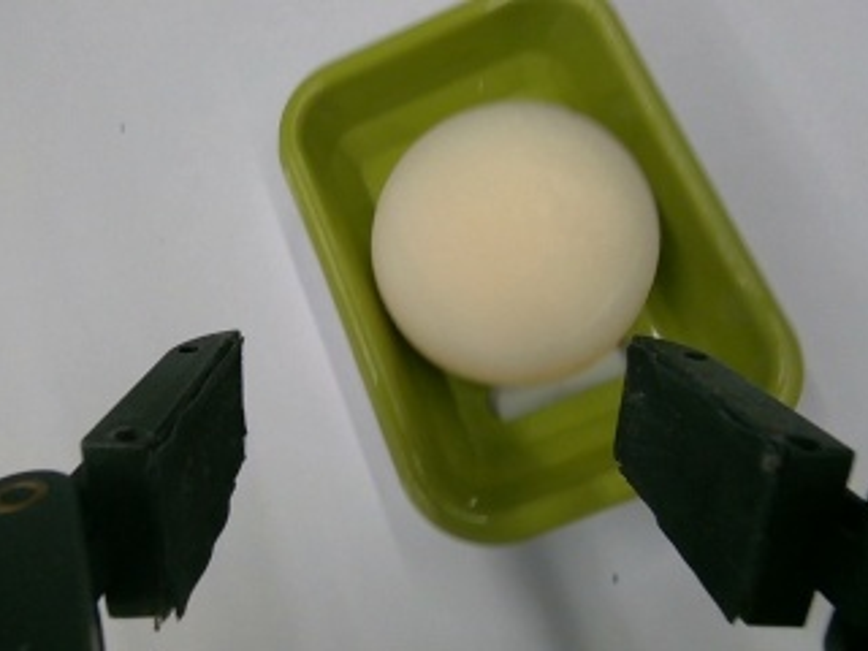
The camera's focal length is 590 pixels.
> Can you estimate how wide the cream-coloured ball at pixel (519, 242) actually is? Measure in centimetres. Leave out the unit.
6.4
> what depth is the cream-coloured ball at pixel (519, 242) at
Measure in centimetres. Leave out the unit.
12.8
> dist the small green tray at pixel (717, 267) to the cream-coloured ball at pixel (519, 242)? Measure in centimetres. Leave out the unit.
4.6
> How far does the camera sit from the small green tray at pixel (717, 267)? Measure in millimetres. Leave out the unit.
133
